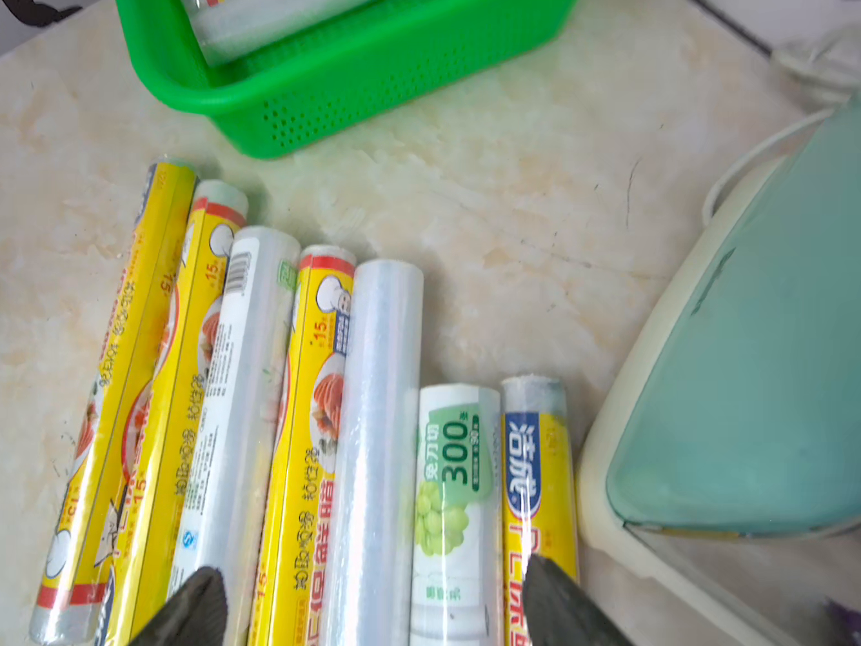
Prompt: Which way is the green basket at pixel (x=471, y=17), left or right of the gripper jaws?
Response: Right

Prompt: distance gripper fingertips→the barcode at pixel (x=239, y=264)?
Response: 23.5 cm

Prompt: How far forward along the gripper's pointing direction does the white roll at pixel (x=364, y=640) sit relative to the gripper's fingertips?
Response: 7.1 cm

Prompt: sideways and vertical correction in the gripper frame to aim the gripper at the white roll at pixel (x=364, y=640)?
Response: 0.5 cm to the left, then 13.9 cm down

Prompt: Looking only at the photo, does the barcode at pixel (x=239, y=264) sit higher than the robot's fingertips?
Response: Yes

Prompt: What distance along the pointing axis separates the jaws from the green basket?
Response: 30.2 cm

